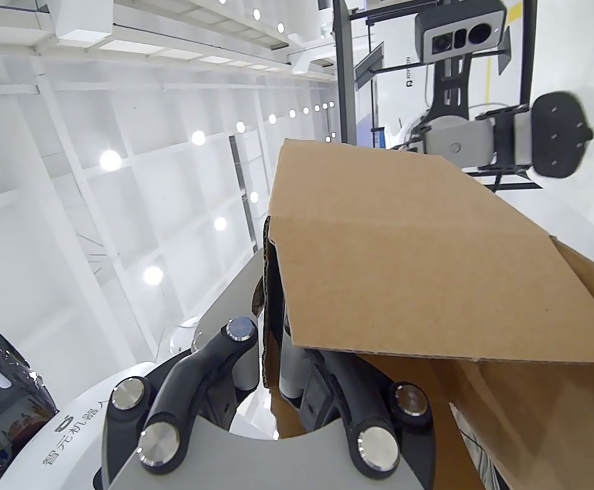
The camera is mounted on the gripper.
Input: Estimate depth: the carton at x=426, y=259. Give it in m.
Output: 0.09 meters.
Input: Which of these two is further from the camera: the surface at x=589, y=167, the surface at x=70, y=384?
Output: The surface at x=70, y=384.
Input: Find the depth of the surface at x=73, y=447. Give it in m.
Output: 0.26 meters.
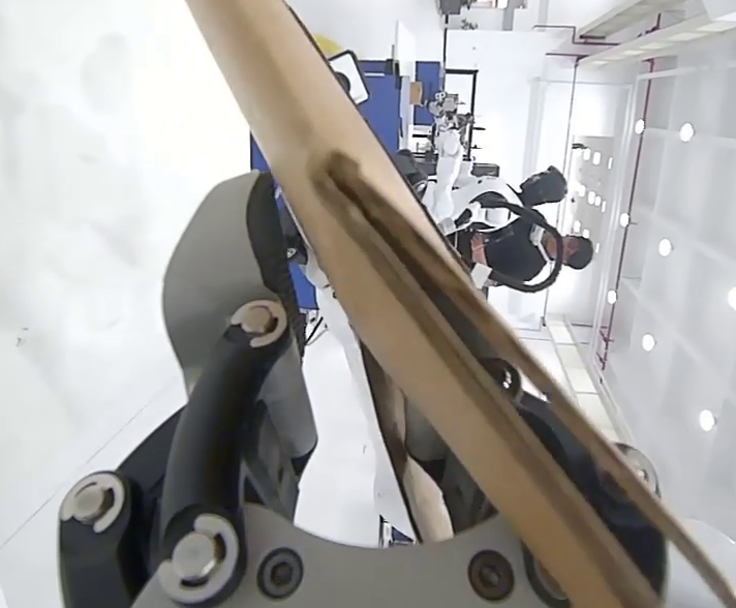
Input: Estimate depth: the surface at x=701, y=270. Give it in m.
Output: 5.99 meters.
Input: Which of these two is further from the camera: the surface at x=682, y=357, the surface at x=594, y=345?
Output: The surface at x=594, y=345.
Input: Find the depth of the surface at x=629, y=209. Give it in m.
Output: 7.13 meters.
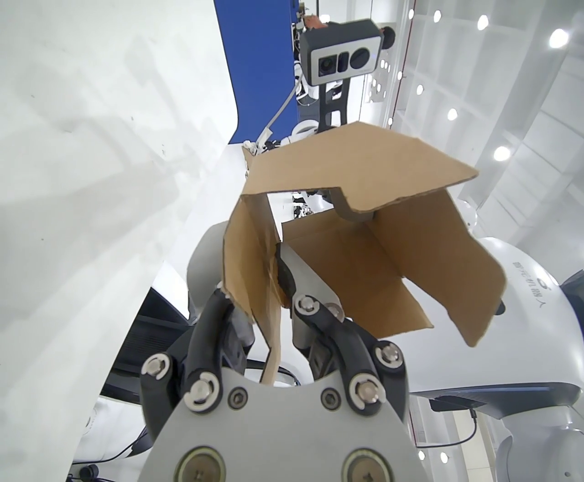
Input: Estimate depth: the surface at x=86, y=381. Give it in m.
Output: 0.17 meters.
Input: Which of these two is further from the camera: the surface at x=70, y=263, the surface at x=137, y=325?
Output: The surface at x=137, y=325.
Input: Find the depth of the carton at x=365, y=255. Give it in m.
Output: 0.17 meters.
